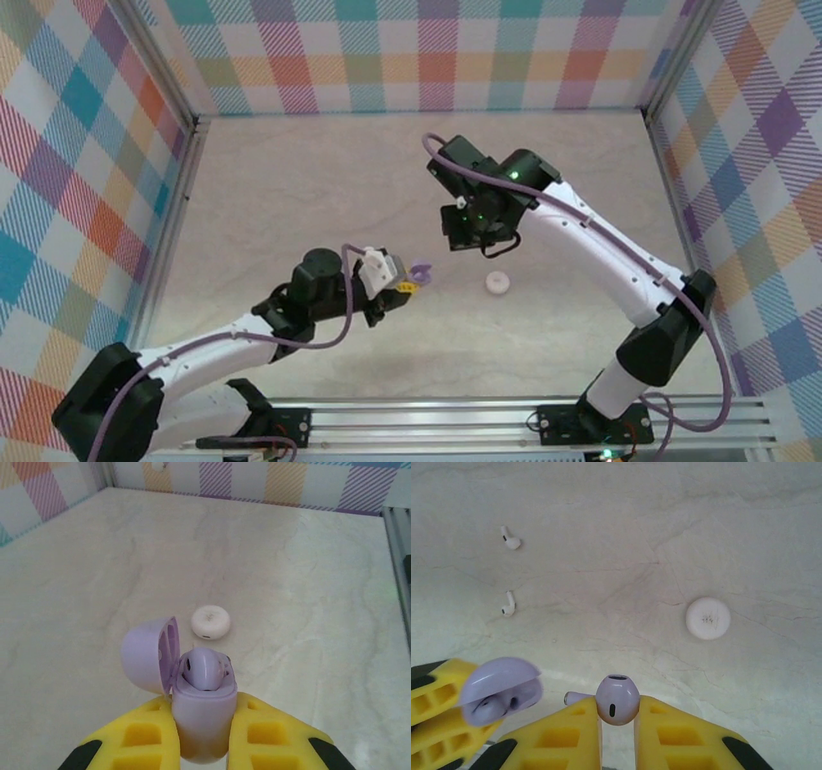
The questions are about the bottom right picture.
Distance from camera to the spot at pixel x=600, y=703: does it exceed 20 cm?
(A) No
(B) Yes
(A) No
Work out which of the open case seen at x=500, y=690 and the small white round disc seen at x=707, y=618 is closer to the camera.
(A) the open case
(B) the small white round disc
(A) the open case
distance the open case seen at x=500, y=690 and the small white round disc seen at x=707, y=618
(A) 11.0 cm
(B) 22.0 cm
(B) 22.0 cm
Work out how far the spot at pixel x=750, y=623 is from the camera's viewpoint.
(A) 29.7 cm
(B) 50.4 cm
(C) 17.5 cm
(A) 29.7 cm
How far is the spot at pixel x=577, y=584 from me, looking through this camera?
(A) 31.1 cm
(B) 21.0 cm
(A) 31.1 cm
